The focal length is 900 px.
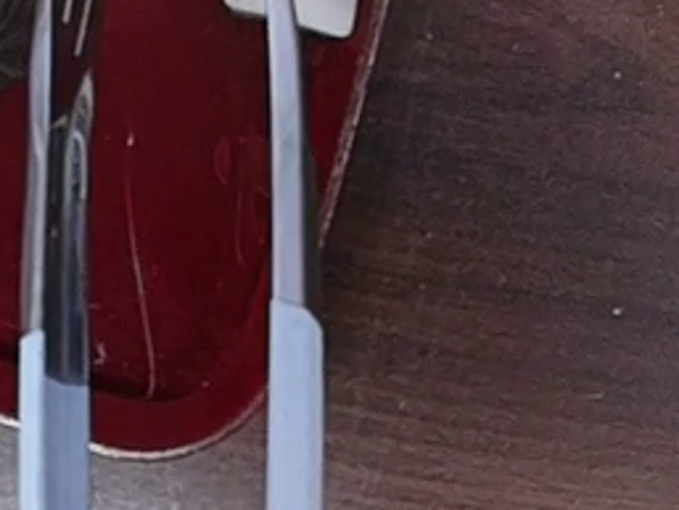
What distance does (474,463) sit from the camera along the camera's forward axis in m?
0.20

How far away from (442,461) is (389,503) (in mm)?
15

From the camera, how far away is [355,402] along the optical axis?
0.657ft

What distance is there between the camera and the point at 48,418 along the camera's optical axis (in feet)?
0.30

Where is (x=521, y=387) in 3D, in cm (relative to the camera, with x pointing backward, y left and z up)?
(-20.6, -4.3, -3.1)

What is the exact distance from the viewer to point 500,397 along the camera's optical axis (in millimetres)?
205

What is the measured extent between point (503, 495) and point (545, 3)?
0.12 meters

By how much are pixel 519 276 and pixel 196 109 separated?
0.270 feet

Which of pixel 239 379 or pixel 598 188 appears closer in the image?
pixel 239 379

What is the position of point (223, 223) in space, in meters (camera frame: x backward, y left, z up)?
(-0.194, 0.025, 0.007)

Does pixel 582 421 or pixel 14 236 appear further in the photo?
pixel 582 421

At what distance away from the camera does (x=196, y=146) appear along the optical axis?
7.58 inches

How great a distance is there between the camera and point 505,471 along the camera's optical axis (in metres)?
0.21

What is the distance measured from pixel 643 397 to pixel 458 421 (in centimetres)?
4.8

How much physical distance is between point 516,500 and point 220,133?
0.360 ft

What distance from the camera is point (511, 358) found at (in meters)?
0.20

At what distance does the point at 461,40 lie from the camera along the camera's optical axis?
20.2cm

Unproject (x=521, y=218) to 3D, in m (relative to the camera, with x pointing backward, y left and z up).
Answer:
(-0.205, -0.042, 0.008)

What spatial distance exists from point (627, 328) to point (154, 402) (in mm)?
112

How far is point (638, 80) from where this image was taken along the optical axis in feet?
0.69
